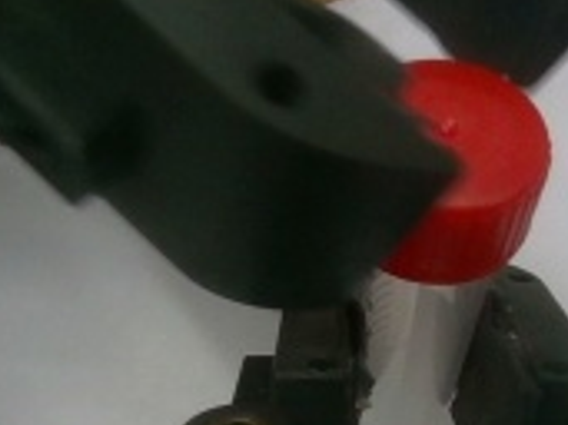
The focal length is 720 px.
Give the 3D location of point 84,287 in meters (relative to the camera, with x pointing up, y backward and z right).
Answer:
(-0.026, -0.249, -0.067)

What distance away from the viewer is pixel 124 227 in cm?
26.7

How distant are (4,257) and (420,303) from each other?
21.3 centimetres

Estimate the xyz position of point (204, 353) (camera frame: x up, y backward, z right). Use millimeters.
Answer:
(-45, -230, -25)

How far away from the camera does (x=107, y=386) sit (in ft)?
0.736

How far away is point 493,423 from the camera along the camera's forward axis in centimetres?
8.0

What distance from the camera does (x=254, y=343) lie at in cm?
23.1

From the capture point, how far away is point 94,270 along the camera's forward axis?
0.833ft

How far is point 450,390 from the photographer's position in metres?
0.089

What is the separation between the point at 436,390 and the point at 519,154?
0.157 feet

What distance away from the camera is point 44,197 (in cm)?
27.7

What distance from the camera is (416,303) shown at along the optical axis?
79mm

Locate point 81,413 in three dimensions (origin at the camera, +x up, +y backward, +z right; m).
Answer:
(-0.061, -0.219, -0.061)

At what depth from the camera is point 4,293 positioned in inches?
9.82

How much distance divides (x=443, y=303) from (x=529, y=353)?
11mm

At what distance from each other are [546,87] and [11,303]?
0.736 ft
